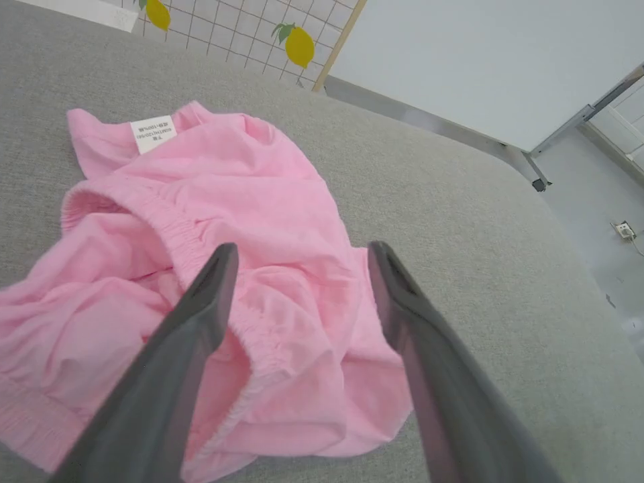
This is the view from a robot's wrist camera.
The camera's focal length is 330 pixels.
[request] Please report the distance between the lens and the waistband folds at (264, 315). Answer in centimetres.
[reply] The camera is 14.0 centimetres from the waistband folds at (264, 315).
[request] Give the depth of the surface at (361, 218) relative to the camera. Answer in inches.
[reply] That's 11.6 inches.
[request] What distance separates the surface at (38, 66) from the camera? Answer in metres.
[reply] The surface at (38, 66) sits about 0.213 metres away.
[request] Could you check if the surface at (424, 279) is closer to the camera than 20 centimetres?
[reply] Nope.
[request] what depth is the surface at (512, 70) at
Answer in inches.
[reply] Approximately 41.9 inches.
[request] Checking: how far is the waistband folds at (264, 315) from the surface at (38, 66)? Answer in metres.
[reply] Roughly 0.252 metres.
